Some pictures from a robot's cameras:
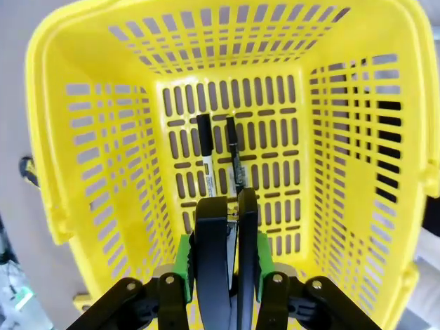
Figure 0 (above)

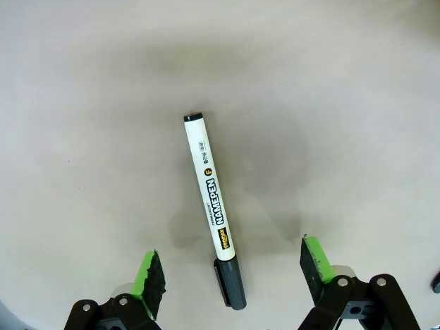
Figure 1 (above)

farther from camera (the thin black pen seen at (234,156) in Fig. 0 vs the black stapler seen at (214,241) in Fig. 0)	the thin black pen
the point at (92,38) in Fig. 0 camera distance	6 inches
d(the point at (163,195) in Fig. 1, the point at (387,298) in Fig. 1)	5 inches
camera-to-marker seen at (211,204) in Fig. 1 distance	5 inches
